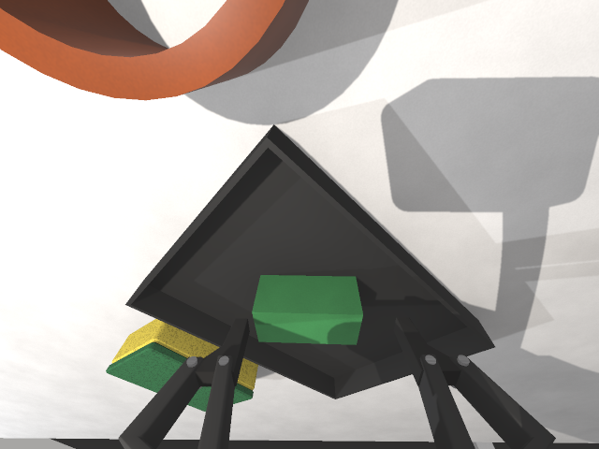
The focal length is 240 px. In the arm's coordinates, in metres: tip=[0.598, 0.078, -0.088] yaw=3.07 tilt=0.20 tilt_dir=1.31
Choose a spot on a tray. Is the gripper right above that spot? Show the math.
Tray: at (301, 244)
Spot straight below the gripper: (321, 322)
Error right in the picture ≈ -0.013 m
Error up in the picture ≈ 0.036 m
Picture right, in the arm's axes = (cos(yaw), sin(yaw)) = (cos(3.07), sin(3.07)) = (-0.997, 0.072)
Picture up, in the arm's axes = (-sin(yaw), cos(yaw)) = (-0.072, -0.997)
Move = error right × picture right + error up × picture up = -0.013 × (-0.997, 0.072) + 0.036 × (-0.072, -0.997) = (0.010, -0.037) m
New position = tip + move = (0.598, 0.078) + (0.010, -0.037) = (0.608, 0.041) m
Distance to move = √(0.010² + (-0.037)²) = 0.038 m
Lined up (within 0.02 m)? 0.038 ≥ 0.02, so no
